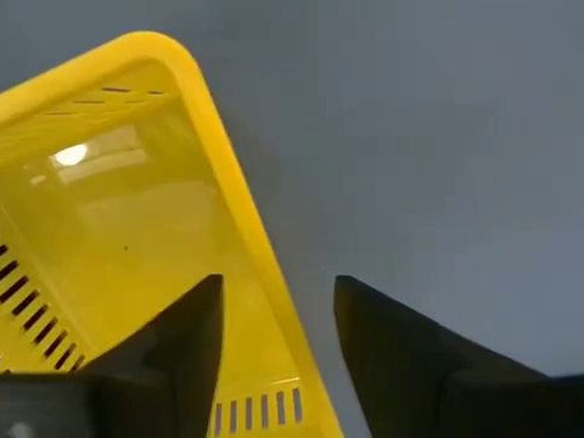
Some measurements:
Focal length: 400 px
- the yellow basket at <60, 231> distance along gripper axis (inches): 2.5
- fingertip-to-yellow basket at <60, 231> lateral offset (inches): left 3.6
